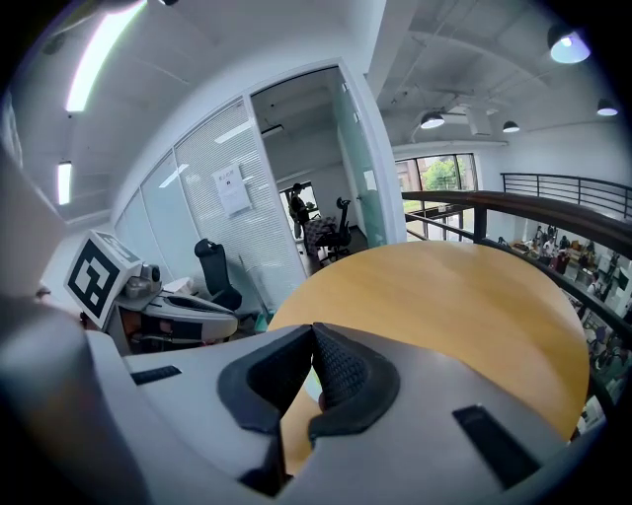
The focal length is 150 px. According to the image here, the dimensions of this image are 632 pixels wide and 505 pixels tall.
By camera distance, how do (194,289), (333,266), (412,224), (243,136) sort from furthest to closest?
(412,224) → (194,289) → (243,136) → (333,266)

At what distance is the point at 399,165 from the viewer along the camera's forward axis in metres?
3.819

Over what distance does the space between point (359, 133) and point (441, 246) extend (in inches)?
46.94

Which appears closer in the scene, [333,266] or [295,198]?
[333,266]

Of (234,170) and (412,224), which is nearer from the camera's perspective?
(234,170)

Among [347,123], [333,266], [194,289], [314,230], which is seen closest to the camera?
[333,266]

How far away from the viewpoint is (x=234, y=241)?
4.889ft

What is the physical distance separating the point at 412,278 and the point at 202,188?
6.429ft

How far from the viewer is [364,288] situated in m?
0.521

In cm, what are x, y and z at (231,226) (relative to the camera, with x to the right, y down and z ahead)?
(-88.4, -24.6, 144.2)

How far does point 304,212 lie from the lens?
10.452 feet

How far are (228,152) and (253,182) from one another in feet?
1.441

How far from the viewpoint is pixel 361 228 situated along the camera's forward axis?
372.1 centimetres

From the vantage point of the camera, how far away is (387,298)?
1.420 feet

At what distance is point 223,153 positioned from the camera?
1.209 m

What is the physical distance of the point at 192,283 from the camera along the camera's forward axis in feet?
5.027

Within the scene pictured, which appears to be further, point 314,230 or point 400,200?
point 314,230

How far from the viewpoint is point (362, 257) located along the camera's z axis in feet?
2.487

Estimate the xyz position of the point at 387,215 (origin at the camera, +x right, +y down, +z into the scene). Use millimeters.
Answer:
(626, -299, 1213)

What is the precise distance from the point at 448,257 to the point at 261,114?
391.6 cm

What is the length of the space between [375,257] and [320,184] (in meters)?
3.689

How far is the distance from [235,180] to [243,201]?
0.764 ft

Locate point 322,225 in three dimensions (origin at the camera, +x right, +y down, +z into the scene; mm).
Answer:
(129, -470, 2847)
